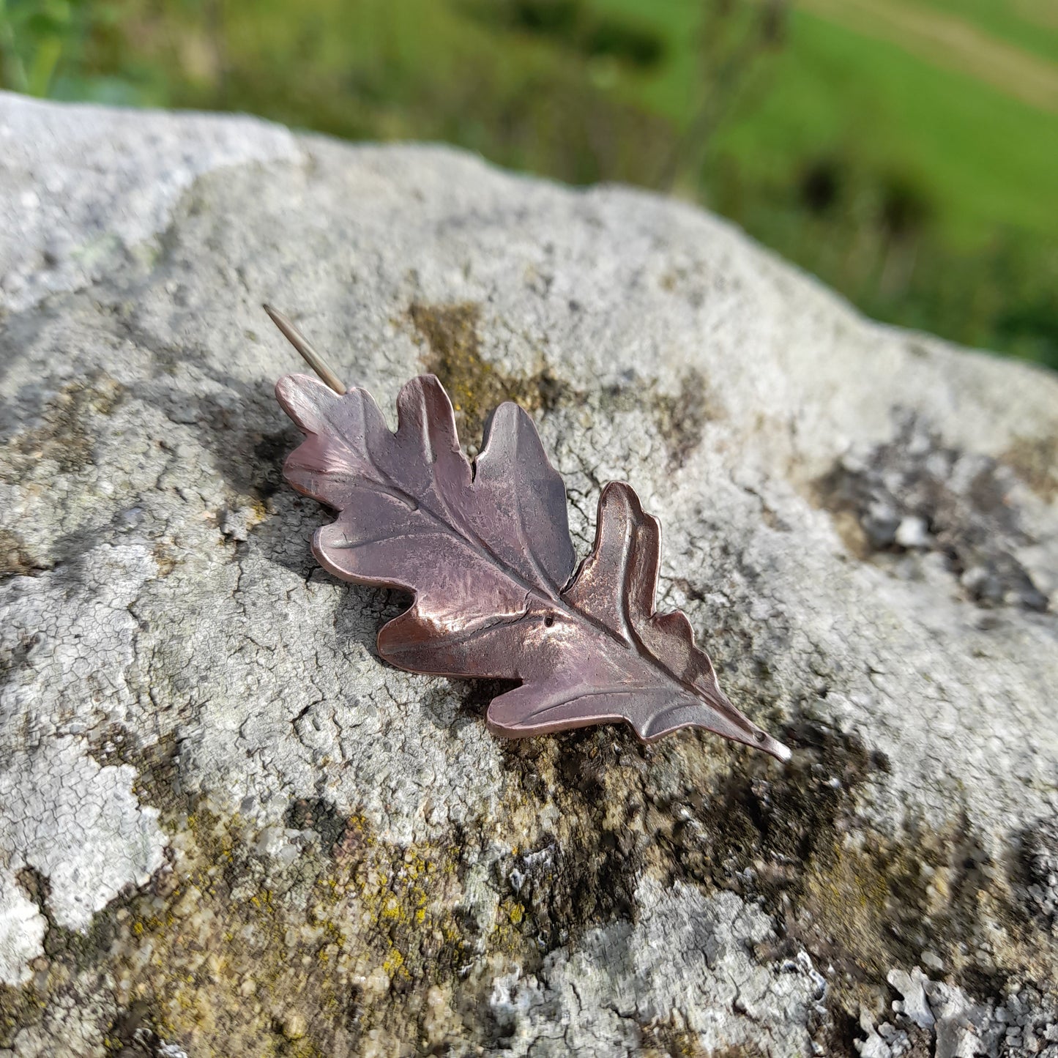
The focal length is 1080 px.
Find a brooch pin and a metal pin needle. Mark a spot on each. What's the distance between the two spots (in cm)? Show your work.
Brooch pin: pixel (497, 564), depth ≈ 10.3 cm
Metal pin needle: pixel (304, 349), depth ≈ 10.8 cm
Offset in the image plane ≈ 2.9 cm
Depth offset = 10.8 - 10.3 = 0.5 cm
Distance = sqrt(offset in the image plane^2 + depth offset^2) = sqrt(2.9^2 + 0.5^2) = 2.9 cm
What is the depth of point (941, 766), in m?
0.100
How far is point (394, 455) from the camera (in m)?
0.106
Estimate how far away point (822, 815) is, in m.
0.097
